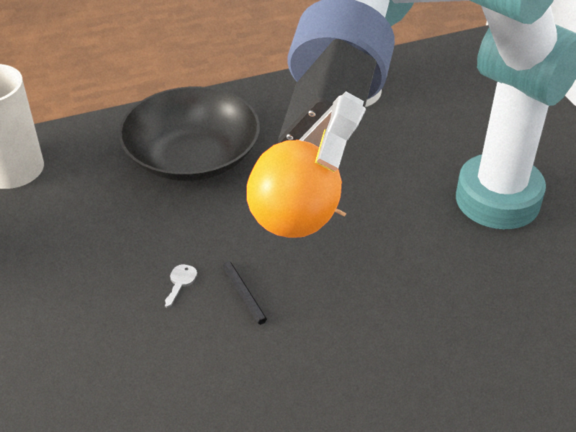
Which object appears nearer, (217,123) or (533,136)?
(533,136)

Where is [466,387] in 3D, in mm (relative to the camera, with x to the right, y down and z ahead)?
(151, 145, 729)

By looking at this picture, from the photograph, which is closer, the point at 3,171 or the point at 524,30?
the point at 524,30

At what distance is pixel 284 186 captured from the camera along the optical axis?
0.541 metres

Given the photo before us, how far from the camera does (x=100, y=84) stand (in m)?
2.551

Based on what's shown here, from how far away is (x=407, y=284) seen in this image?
0.812 m

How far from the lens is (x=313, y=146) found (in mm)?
561

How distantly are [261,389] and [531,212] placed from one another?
33.0 centimetres

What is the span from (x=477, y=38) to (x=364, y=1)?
0.514m

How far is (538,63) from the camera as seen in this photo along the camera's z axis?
0.730 metres

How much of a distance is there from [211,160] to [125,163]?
0.307ft

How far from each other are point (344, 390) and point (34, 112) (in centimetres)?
194.3

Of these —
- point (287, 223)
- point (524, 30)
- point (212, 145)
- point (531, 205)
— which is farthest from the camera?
point (212, 145)

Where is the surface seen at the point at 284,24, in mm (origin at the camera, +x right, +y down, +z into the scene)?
(-11, -625, 2792)

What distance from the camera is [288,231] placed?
557mm

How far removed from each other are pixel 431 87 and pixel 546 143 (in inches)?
6.21

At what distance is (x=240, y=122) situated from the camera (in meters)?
0.956

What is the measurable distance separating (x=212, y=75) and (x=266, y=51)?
20.6cm

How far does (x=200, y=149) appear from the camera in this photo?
0.947m

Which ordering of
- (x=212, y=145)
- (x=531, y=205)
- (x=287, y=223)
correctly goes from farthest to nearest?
(x=212, y=145) → (x=531, y=205) → (x=287, y=223)

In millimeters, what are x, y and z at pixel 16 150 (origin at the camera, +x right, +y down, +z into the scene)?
(-278, -67, 879)

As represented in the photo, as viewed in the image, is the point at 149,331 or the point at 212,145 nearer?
the point at 149,331

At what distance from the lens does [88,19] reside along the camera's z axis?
2.812 metres
